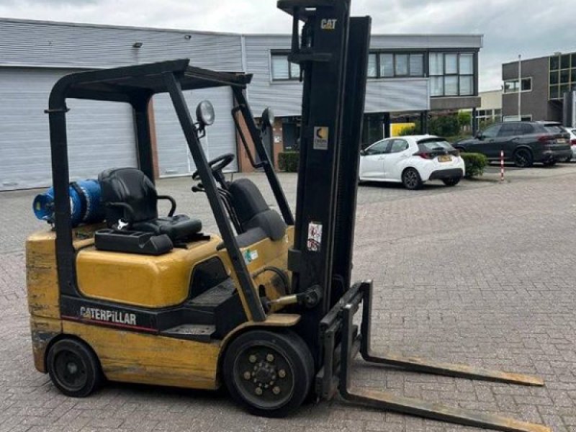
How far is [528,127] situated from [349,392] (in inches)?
862

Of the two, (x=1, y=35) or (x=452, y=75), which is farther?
(x=452, y=75)

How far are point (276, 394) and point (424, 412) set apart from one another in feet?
3.15

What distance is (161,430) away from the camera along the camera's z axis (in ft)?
11.9

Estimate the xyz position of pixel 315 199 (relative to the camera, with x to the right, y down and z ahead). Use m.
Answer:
(0.18, -0.11, 3.72)

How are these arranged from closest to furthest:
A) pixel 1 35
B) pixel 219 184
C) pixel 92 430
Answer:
pixel 92 430
pixel 219 184
pixel 1 35

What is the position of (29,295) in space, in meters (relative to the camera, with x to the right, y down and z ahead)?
(-1.93, 0.59, 4.23)

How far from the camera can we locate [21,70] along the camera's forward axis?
764 inches

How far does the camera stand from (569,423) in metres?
3.56

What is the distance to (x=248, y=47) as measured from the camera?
2502 centimetres

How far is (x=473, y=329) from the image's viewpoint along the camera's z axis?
17.4 feet

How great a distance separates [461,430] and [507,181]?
53.8 feet

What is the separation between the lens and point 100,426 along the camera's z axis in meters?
3.71

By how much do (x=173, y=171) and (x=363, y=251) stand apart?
15.7 metres

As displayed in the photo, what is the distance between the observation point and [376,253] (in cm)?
879

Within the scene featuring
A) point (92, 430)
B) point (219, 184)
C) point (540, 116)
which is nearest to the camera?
point (92, 430)

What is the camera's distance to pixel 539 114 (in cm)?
5247

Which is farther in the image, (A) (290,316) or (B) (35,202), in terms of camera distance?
(B) (35,202)

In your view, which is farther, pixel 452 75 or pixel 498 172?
pixel 452 75

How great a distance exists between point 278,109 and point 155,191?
22416 mm

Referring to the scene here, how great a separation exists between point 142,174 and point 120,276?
3.03 feet

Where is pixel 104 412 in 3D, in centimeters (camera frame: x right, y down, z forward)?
(-126, 135, 390)

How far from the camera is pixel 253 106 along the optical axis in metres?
25.9
